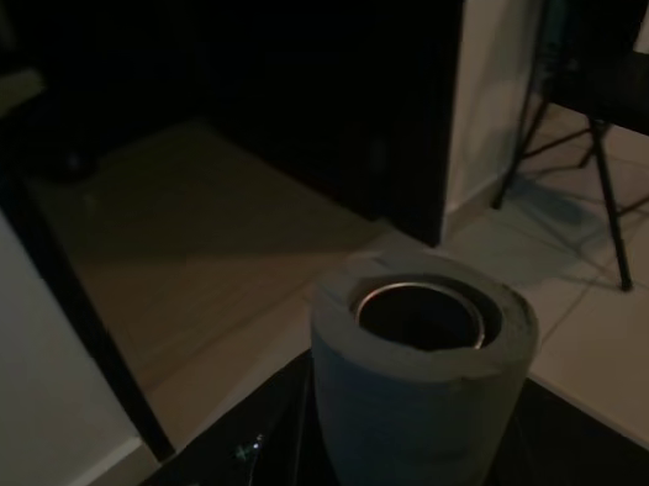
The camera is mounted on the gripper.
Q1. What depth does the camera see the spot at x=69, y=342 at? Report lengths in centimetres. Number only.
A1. 64.6

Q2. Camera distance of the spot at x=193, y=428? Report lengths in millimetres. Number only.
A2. 910

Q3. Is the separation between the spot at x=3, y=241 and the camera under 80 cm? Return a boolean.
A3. true

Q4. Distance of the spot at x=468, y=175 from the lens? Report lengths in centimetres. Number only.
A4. 123.1

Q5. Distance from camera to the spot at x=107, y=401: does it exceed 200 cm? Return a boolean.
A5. false

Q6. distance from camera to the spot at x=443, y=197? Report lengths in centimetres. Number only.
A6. 118.3

